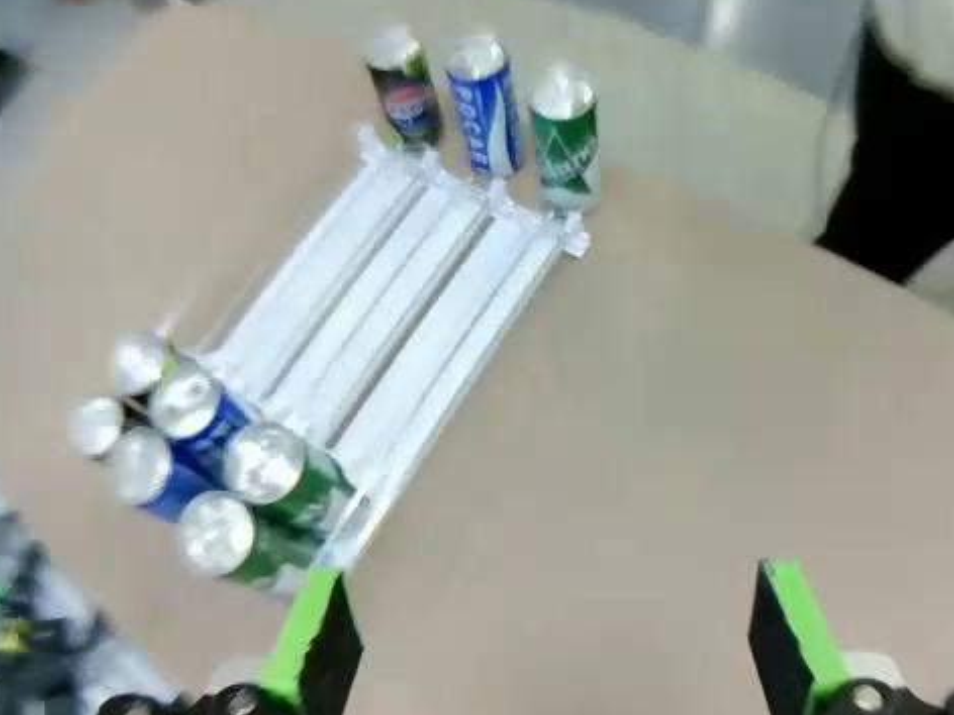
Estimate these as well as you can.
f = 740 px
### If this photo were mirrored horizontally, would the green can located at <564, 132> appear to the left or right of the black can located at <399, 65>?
Left.

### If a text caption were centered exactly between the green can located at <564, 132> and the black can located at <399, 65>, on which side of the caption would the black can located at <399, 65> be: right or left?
Left.

